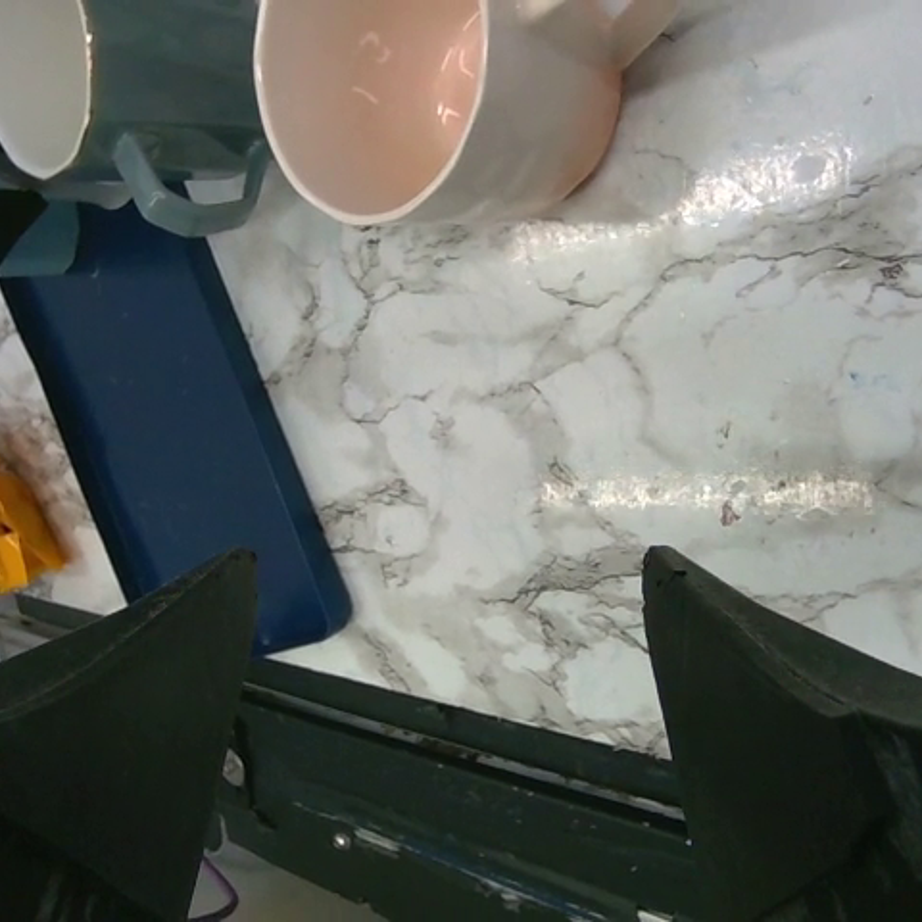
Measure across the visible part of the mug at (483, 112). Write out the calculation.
Real size ~ 11.4 cm
Edge pixels: (262, 112), (617, 112)
Size in pixels = 617 - 262 = 355 px
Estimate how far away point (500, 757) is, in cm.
37.6
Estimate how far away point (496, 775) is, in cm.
38.1
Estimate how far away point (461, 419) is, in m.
0.331
